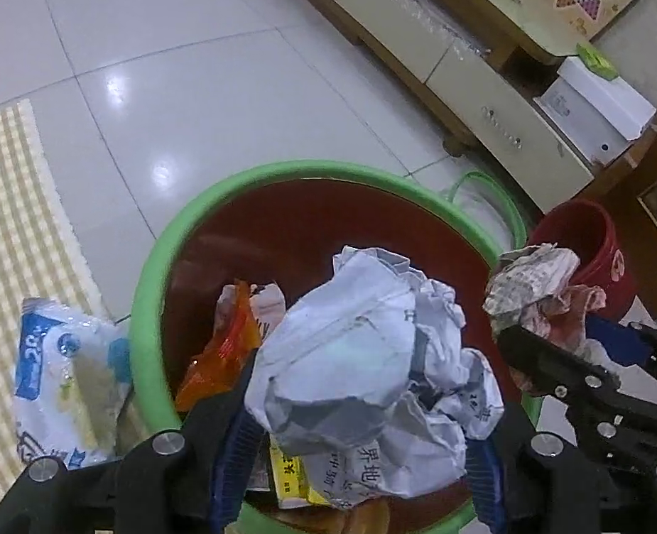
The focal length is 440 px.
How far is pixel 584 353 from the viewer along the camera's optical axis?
18.1cm

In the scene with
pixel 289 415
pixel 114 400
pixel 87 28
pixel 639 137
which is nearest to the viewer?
pixel 289 415

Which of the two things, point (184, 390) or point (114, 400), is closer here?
point (114, 400)

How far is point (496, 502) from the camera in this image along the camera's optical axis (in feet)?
0.22

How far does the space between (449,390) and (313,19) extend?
1370 millimetres

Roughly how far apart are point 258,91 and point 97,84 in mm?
388

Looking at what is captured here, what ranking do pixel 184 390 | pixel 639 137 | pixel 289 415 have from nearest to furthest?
pixel 289 415 → pixel 184 390 → pixel 639 137

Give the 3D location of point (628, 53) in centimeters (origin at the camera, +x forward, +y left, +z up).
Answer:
(89.6, -82.8, 59.5)

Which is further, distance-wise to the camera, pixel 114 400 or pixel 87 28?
pixel 87 28

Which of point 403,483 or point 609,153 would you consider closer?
point 403,483

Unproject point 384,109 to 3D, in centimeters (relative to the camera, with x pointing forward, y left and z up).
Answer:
(108.9, -14.4, 41.3)

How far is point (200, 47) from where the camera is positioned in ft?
3.23

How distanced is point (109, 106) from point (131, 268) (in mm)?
394

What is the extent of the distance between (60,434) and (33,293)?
88mm

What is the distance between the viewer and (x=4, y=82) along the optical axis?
0.74 meters

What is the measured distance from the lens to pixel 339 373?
7.5cm

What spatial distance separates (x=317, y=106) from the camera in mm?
1010

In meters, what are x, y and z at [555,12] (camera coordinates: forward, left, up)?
(0.950, -0.628, 0.716)

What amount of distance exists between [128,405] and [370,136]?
0.93 m

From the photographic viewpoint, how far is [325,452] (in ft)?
0.27

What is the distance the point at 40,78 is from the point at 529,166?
1.18 metres

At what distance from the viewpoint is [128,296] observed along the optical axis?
66.0 cm

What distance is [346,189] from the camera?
0.956 feet
